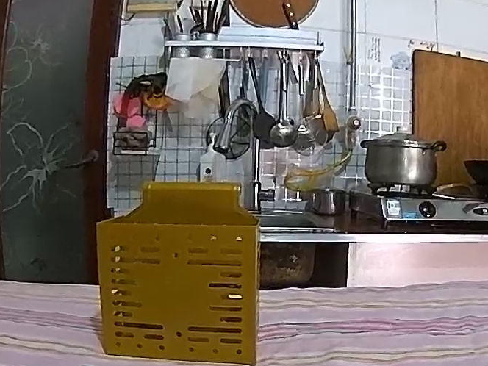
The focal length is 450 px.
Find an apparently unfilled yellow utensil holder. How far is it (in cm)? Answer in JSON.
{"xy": [178, 264], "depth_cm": 39.8}
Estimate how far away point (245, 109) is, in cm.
156.0
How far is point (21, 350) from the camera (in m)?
0.379
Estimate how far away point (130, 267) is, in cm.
39.8
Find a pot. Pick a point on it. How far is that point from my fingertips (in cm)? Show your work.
Where the fingertips would meet: at (295, 359), depth ≈ 12.9 cm
Pot: at (398, 158), depth ≈ 139.7 cm
Ahead = object depth - fingertip depth = 139.7 - 12.9 = 126.8 cm
Right of the fingertips ≈ 33.7 cm
Down from the fingertips ≈ -27.8 cm
Distance = √(ahead² + right² + down²) = √(126.8² + 33.7² + (-27.8)²) = 134.1 cm
